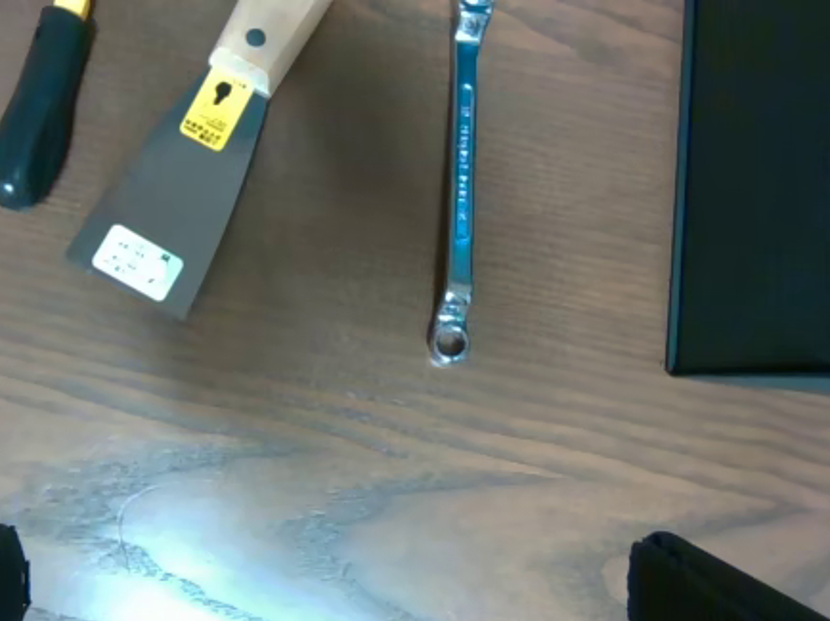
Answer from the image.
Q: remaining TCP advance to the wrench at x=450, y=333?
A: 15.3cm
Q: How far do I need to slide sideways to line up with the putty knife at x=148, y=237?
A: left by 6.8cm
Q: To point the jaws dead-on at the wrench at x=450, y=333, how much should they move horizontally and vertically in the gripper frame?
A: right by 4.8cm, then down by 3.2cm
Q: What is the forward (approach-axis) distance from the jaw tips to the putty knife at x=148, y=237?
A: 15.7cm
